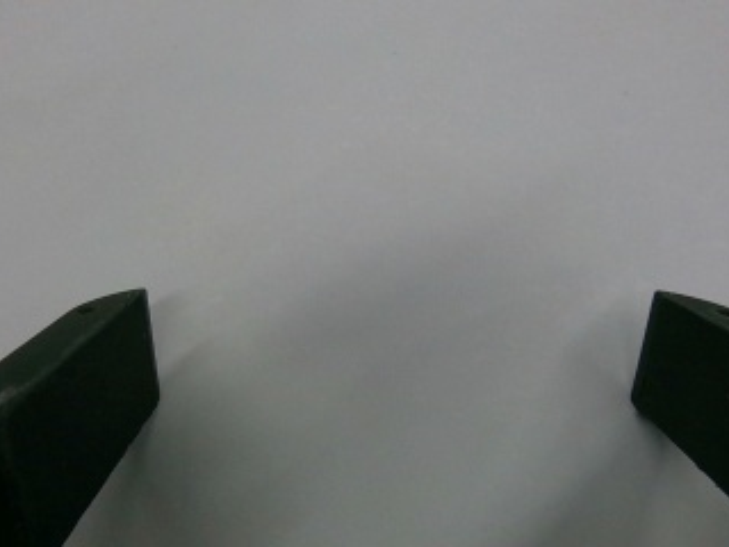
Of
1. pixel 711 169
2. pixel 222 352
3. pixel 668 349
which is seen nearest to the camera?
pixel 668 349

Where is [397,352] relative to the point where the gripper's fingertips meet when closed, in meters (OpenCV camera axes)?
(0.000, 0.009, -0.011)

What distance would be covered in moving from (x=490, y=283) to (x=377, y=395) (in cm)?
3.5

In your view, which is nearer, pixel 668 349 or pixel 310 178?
pixel 668 349

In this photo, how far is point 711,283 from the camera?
0.111 metres

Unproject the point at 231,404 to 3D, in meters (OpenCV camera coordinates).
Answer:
(-0.027, 0.026, 0.098)

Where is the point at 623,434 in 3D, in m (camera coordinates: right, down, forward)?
(0.050, 0.031, 0.096)

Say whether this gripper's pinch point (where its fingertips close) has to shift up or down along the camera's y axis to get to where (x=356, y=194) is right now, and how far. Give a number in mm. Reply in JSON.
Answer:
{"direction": "up", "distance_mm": 27}

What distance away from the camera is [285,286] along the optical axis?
109 mm

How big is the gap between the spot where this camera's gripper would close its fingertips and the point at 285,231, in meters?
0.030

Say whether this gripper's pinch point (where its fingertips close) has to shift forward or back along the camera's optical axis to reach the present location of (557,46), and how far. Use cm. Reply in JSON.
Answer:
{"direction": "forward", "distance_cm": 3.1}

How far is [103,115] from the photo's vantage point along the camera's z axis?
13.1cm

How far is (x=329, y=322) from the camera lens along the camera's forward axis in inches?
4.15

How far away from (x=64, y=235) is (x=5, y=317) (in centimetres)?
2.2

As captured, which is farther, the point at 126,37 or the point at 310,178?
the point at 126,37

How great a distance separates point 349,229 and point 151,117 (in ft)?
0.209

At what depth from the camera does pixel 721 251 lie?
11.5 centimetres

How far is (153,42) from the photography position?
144 millimetres

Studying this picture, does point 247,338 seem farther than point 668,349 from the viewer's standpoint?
Yes

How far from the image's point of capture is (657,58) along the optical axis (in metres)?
0.144

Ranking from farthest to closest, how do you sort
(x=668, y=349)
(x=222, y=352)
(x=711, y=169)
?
(x=711, y=169)
(x=222, y=352)
(x=668, y=349)

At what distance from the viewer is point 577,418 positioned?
3.85 inches

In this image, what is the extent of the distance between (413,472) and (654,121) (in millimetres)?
110

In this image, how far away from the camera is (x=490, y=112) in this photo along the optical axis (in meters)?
0.133

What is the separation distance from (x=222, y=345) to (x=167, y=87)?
3.08 inches

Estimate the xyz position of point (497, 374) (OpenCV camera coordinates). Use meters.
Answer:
(0.027, 0.021, 0.101)

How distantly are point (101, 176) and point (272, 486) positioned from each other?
0.086m
